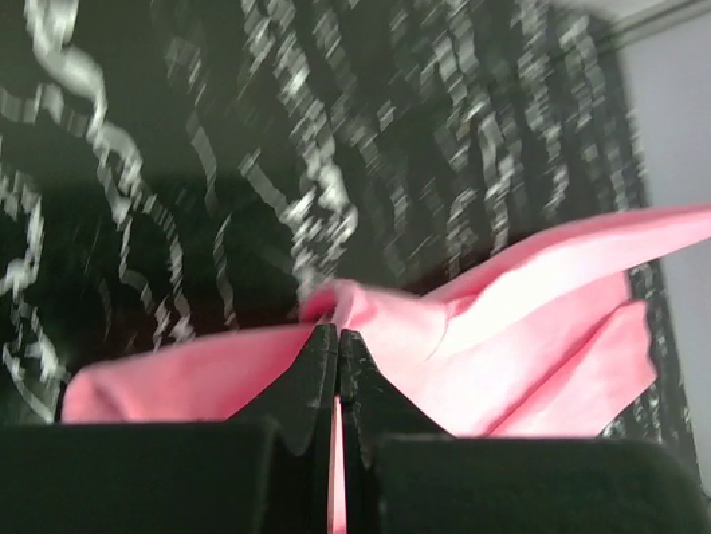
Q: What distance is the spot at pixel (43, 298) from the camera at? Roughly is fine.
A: 9 in
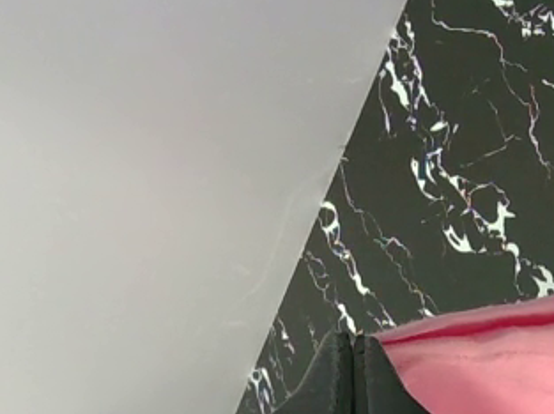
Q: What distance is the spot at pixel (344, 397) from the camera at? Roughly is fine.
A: 4 in
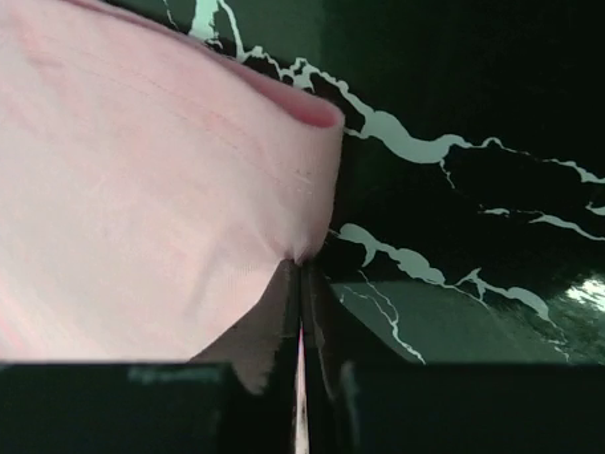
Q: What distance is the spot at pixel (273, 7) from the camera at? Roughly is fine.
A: 4 in
